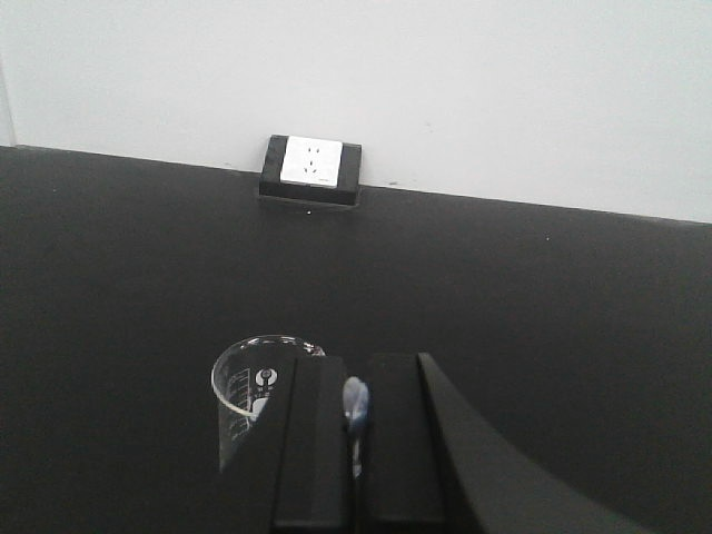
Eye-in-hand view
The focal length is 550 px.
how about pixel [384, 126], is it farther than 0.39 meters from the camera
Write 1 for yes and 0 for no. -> 1
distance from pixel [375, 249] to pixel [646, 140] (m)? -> 0.463 meters
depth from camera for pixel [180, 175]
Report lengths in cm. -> 84.9 centimeters
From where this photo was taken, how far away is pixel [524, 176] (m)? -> 0.872 meters
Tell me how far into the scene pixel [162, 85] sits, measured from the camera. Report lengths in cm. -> 83.2 centimeters
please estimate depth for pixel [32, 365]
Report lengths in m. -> 0.460 meters
